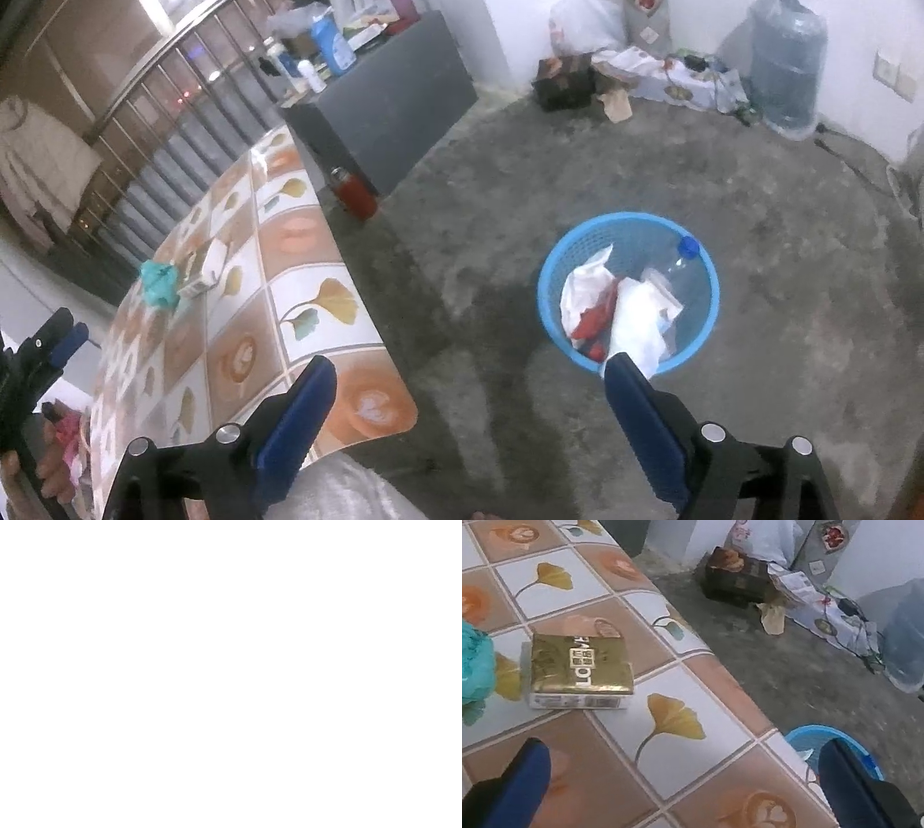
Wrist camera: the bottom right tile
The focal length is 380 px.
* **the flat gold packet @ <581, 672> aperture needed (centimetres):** 7.4
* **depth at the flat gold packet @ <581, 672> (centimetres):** 25.4
